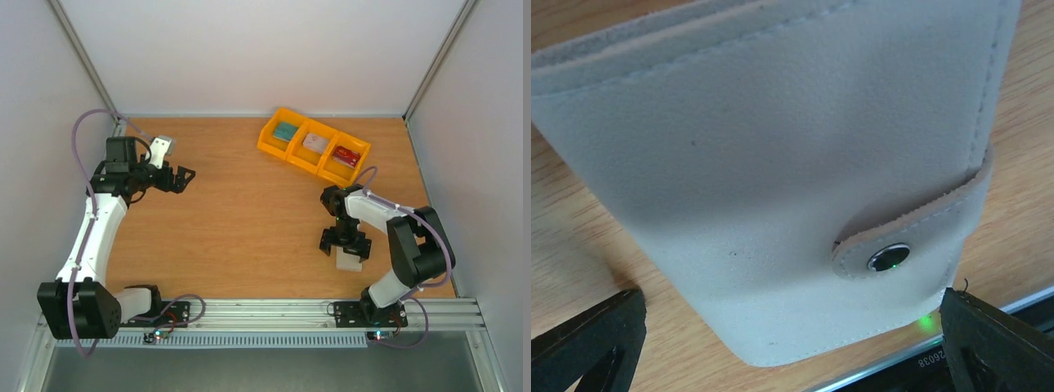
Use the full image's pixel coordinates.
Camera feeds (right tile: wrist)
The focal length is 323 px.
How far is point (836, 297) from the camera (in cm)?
8.6
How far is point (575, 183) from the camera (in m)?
0.068
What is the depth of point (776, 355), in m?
0.100
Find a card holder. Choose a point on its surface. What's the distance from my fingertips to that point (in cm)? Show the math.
Where the fingertips would meet: at (792, 307), depth ≈ 9.5 cm
Card holder: at (777, 180), depth ≈ 5.8 cm
Ahead = object depth - fingertip depth = 5.8 - 9.5 = -3.7 cm
Right of the fingertips ≈ -0.3 cm
Down from the fingertips ≈ -3.6 cm
Straight-line distance = sqrt(ahead^2 + right^2 + down^2) = sqrt((-3.7)^2 + (-0.3)^2 + (-3.6)^2) = 5.2 cm
